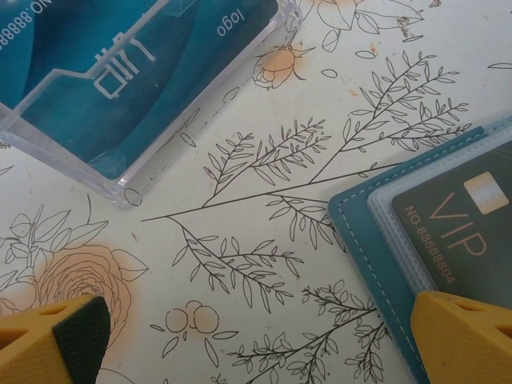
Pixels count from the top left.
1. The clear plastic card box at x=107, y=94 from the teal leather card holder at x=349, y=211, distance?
The 3D distance between the clear plastic card box at x=107, y=94 and the teal leather card holder at x=349, y=211 comes to 8.8 cm.
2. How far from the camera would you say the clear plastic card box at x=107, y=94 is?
Looking through the camera, the clear plastic card box at x=107, y=94 is about 10.0 cm away.
